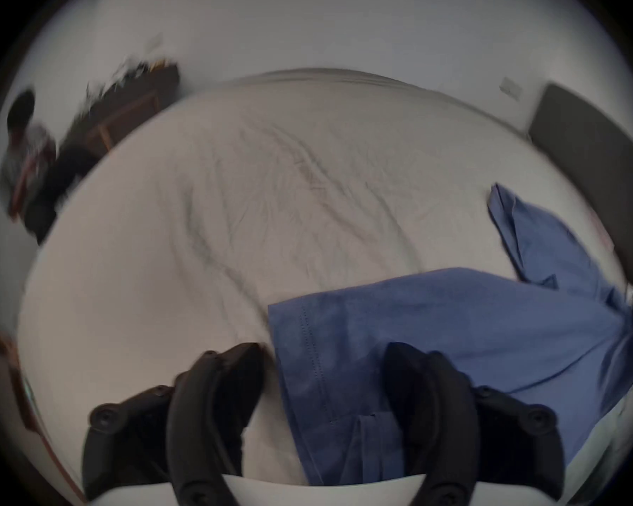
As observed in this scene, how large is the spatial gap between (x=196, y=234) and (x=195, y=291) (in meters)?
0.07

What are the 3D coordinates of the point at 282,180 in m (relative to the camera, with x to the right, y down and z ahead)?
(-0.041, -0.087, 0.227)

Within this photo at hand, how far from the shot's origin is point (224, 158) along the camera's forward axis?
0.904ft

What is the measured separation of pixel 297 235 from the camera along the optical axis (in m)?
0.18

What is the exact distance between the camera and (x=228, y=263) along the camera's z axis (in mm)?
165

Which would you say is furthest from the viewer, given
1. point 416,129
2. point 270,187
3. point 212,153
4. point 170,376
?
point 416,129

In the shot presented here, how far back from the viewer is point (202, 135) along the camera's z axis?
1.125ft

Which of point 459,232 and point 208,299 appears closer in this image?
point 208,299

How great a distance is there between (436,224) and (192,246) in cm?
24.8

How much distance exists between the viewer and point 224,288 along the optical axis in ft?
0.50

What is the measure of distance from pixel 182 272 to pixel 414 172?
29.3cm

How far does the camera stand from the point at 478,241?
16.9 cm

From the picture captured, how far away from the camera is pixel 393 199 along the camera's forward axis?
203 millimetres

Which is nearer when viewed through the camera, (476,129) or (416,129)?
(416,129)

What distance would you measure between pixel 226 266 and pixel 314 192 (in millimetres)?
118

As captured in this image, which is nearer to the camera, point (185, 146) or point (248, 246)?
point (248, 246)

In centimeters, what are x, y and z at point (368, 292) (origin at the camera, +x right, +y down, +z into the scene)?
(4.1, 3.2, 15.6)

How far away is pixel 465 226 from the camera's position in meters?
0.18

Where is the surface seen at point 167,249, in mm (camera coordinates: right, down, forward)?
(-160, -4, 177)

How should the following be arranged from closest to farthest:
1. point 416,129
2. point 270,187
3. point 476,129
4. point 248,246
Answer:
point 248,246 → point 270,187 → point 416,129 → point 476,129

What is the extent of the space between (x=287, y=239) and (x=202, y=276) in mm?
84

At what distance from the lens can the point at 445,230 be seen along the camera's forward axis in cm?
17.7

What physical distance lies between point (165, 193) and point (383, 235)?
0.30m
